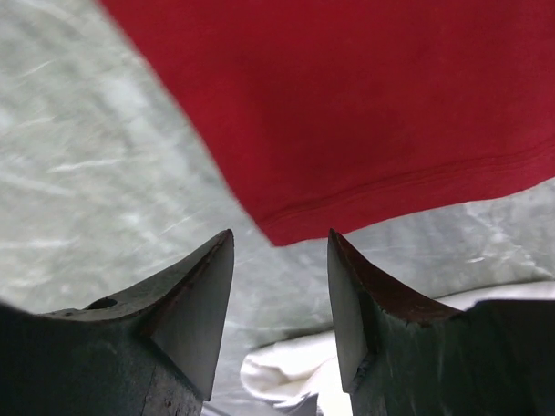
How much do the fingers need to go left or right to get in line with the red t-shirt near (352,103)? Answer in cm. Answer: 2.7 cm right
What is the remaining forward travel for the fingers to reach the red t-shirt? Answer in cm. Answer: roughly 2.9 cm
